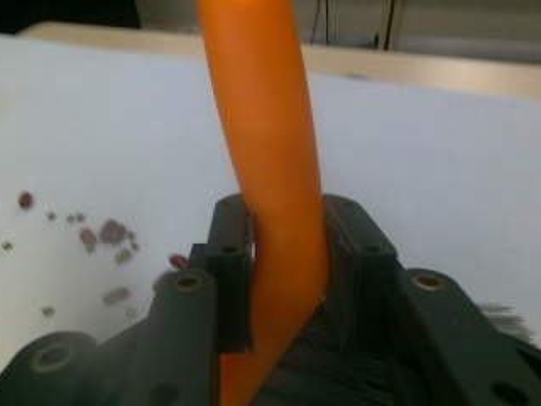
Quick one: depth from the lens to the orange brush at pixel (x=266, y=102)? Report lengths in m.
0.082
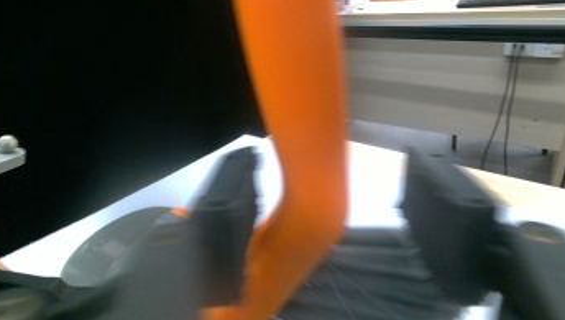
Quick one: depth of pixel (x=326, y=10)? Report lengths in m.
0.083
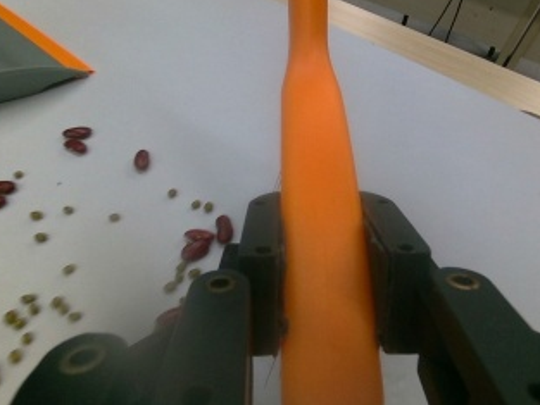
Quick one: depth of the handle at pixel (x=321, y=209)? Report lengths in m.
0.082
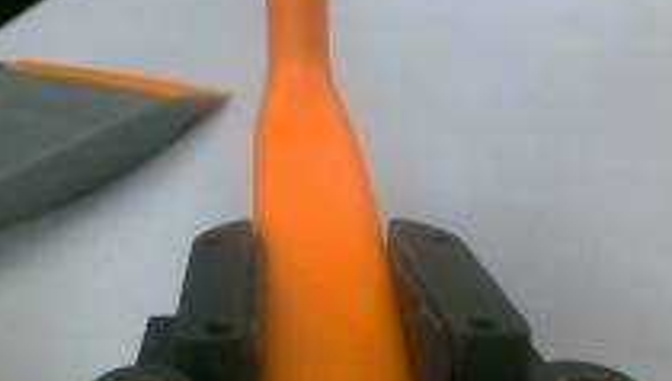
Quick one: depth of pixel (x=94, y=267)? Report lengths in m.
0.237
